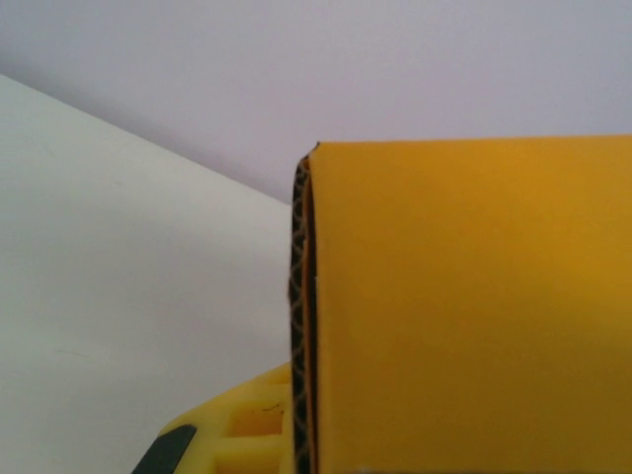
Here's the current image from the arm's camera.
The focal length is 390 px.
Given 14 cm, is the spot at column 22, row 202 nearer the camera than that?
No
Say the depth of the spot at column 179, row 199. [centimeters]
Somewhere near 39.7 cm.
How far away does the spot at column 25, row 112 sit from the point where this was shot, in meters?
0.348 m.
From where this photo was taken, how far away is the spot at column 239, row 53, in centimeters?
The depth is 41.0 cm.
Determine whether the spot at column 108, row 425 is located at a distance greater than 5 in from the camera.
Yes
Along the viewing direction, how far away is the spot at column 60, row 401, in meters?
About 0.218 m from the camera.
